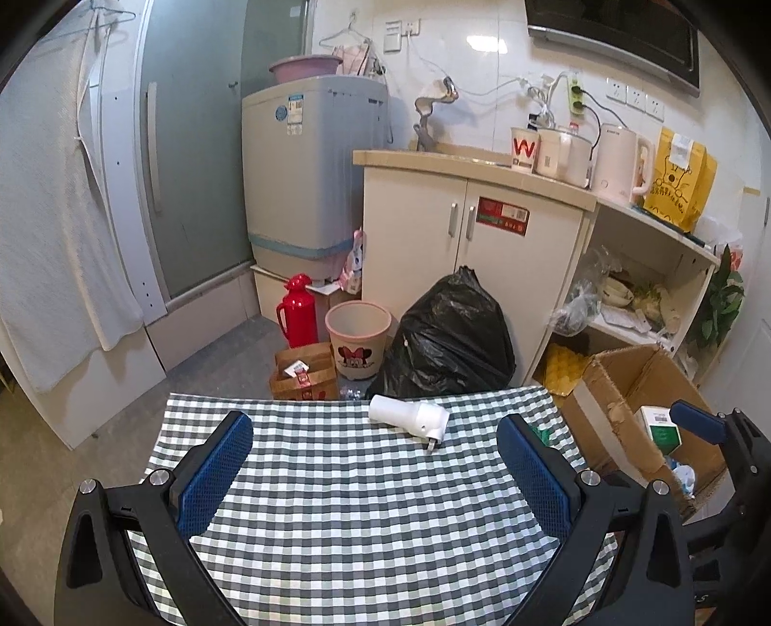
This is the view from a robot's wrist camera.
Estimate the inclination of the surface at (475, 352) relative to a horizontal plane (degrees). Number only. 66
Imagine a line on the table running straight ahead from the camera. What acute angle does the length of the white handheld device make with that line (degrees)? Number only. 60
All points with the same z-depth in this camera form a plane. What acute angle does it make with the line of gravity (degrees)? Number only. 32
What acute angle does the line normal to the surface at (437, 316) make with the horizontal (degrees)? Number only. 22
